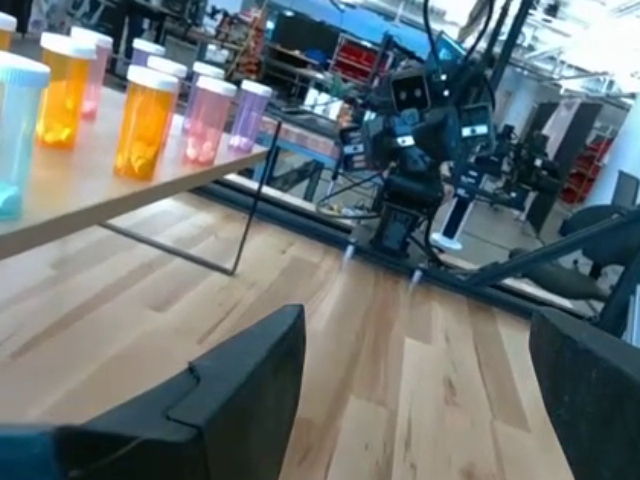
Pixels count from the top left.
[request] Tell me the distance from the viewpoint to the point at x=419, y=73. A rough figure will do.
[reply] It's about 62 centimeters away.
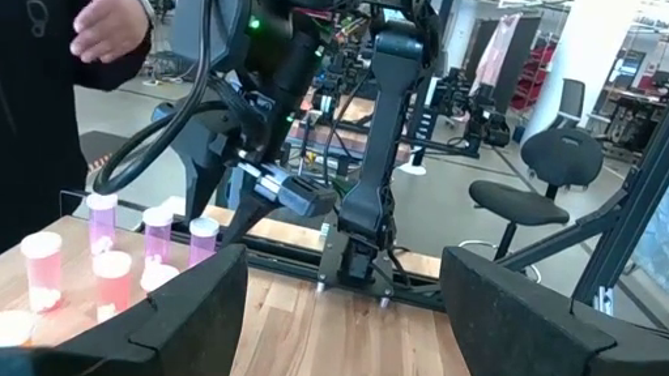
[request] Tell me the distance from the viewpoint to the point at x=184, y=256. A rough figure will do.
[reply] It's about 45 centimeters away.
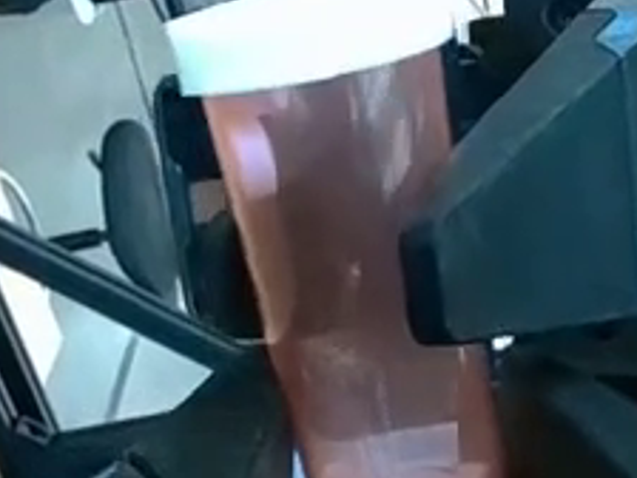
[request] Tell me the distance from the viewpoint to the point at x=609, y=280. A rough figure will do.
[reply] It's about 11 centimeters away.
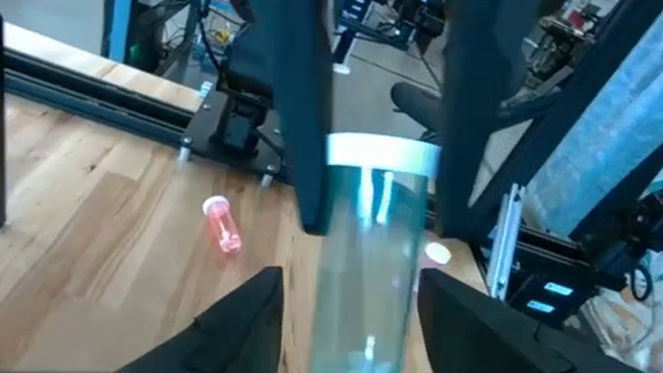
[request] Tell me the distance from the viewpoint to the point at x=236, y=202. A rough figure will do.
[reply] It's about 51 centimeters away.
